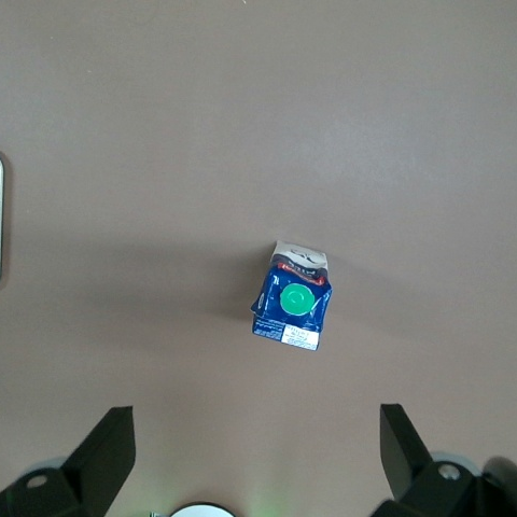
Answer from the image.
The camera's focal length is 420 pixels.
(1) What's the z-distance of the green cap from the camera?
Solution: 0.432 m.
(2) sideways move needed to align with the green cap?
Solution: 0.027 m to the right.
